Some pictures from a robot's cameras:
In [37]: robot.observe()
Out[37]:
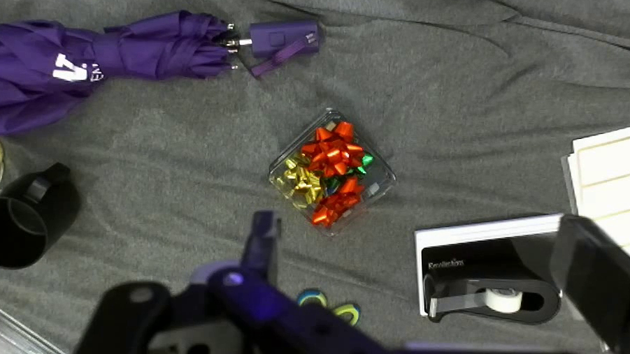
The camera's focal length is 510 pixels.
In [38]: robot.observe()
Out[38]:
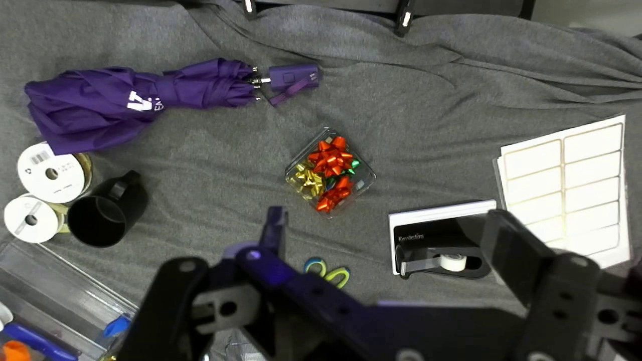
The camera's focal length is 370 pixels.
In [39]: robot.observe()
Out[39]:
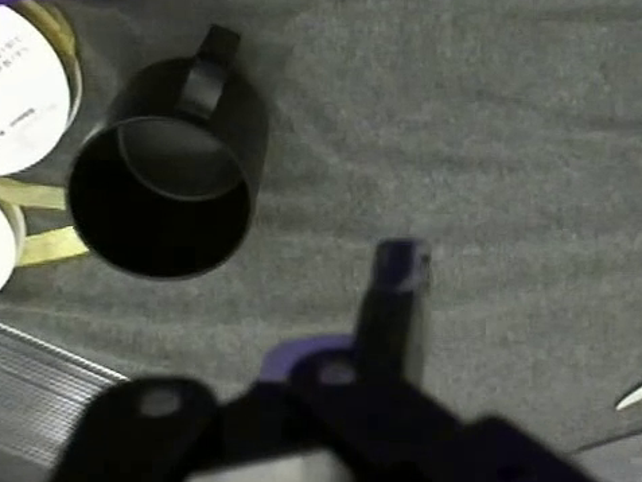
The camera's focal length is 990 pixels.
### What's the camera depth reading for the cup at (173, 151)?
around 21.0 in

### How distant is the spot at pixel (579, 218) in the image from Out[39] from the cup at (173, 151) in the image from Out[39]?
around 9.1 in

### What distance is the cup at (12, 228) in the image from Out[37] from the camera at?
around 23.6 in

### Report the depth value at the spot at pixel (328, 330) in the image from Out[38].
around 3.1 in

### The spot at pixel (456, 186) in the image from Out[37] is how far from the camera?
around 25.4 in

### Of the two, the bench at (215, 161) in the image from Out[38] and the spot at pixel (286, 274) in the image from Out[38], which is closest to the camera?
the spot at pixel (286, 274) in the image from Out[38]

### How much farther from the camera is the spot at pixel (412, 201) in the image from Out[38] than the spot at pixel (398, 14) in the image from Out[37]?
3.4 in

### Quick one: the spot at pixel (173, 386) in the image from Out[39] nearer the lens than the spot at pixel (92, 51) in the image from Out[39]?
yes

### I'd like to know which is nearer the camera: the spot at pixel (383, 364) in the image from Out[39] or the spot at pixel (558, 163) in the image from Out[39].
the spot at pixel (383, 364) in the image from Out[39]

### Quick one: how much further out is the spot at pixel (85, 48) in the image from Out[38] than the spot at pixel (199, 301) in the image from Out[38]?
around 17.5 in

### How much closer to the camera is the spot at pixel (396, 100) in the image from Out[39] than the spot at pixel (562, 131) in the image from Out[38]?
3.7 in

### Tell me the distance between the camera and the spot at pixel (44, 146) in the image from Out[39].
around 21.8 in

